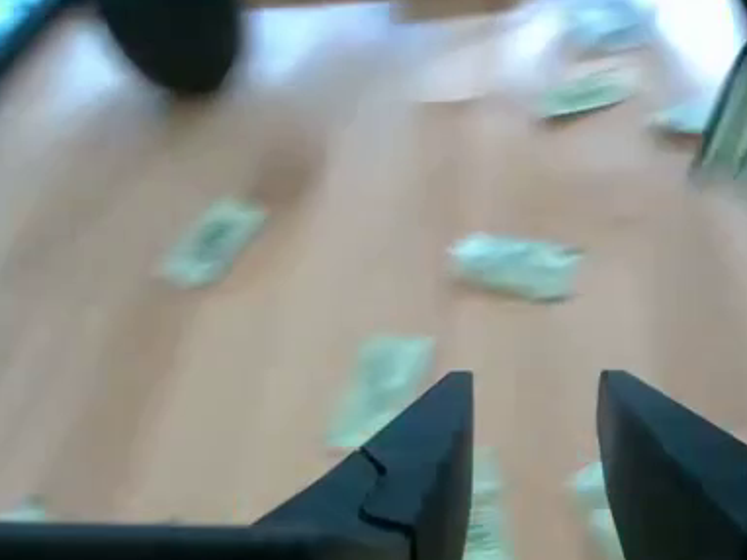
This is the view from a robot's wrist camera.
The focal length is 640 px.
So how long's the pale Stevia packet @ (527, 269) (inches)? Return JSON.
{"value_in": 2.6}

